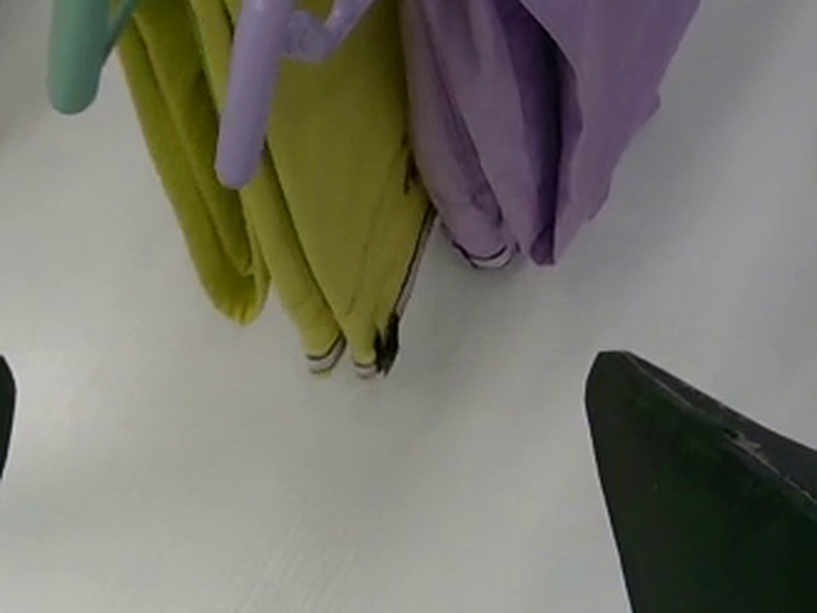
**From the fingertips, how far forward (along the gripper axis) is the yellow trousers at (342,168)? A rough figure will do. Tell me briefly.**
Roughly 164 millimeters ahead of the tips.

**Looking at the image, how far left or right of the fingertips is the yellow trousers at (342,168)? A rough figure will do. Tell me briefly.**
12 millimeters right, roughly.

